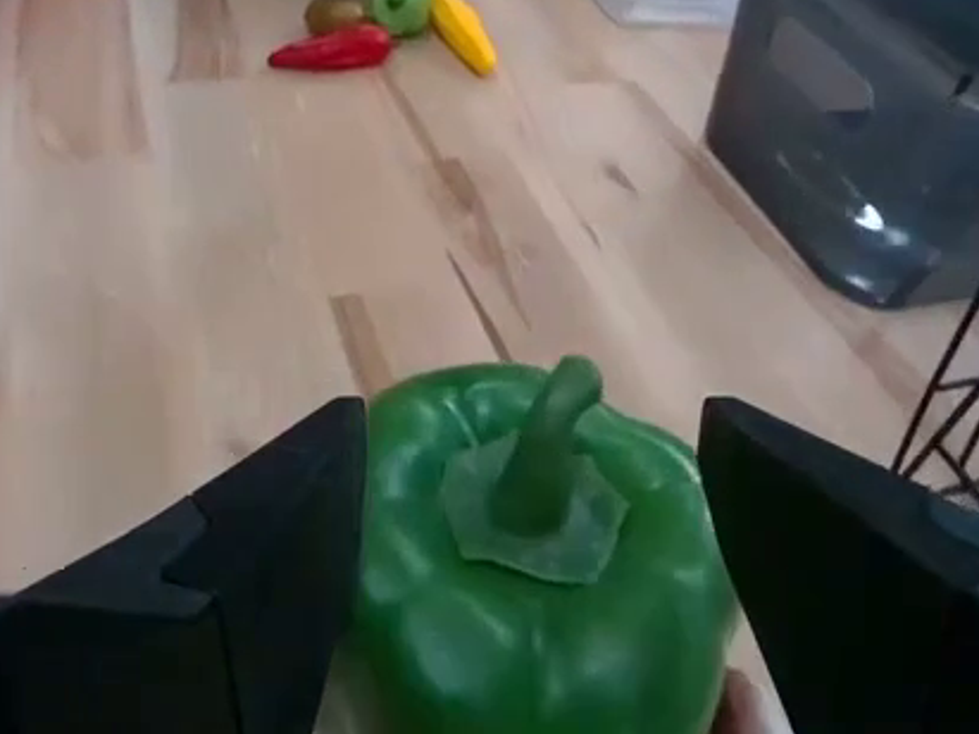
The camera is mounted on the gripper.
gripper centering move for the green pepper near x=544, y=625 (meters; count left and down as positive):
+0.002, +0.019
